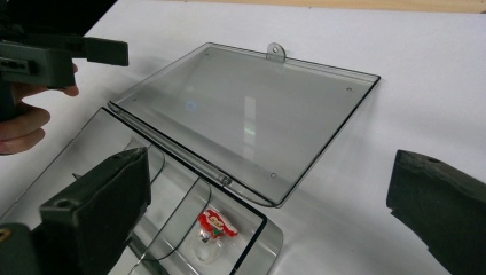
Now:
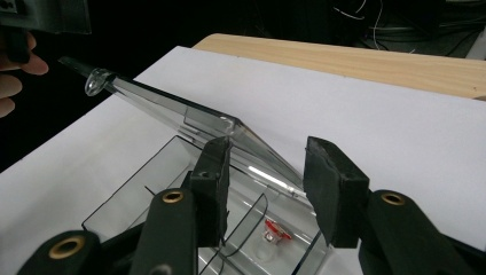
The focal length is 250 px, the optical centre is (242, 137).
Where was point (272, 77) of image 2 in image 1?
[223, 20]
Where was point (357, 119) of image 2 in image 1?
[324, 63]
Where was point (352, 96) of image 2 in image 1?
[319, 32]
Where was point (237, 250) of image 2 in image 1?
[174, 250]
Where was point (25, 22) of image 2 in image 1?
moved
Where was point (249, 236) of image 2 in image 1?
[189, 232]
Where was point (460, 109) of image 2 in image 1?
[460, 31]
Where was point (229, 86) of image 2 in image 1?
[175, 39]
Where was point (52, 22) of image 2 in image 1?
moved
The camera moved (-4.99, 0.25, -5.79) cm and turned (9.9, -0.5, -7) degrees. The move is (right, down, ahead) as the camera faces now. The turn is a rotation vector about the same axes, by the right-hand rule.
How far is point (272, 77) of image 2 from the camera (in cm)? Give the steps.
In image 1: (223, 20)
Lens distortion: small
Without the rotation = (223, 20) rotated by (-9.9, 0.5, 7) degrees = (237, 68)
Parallax in x = 237 − 272 = -35 px
Pixels from centre = 237 − 242 = -5 px
Depth = (focal length × move right − pixels from centre × move ahead) / parallax = (250 × (-4.99) − (-5) × (-5.79)) / (-35) = (-1247.5 − 28.95) / (-35) = -1276.45 / (-35) = 36.5 cm
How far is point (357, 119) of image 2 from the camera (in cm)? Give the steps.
In image 1: (324, 63)
Lens distortion: small
Without the rotation = (324, 63) rotated by (-9.9, 0.5, 7) degrees = (329, 118)
Parallax in x = 329 − 357 = -28 px
Pixels from centre = 329 − 242 = 87 px
Depth = (focal length × move right − pixels from centre × move ahead) / parallax = (250 × (-4.99) − 87 × (-5.79)) / (-28) = (-1247.5 − (-503.73)) / (-28) = -743.77 / (-28) = 26.6 cm
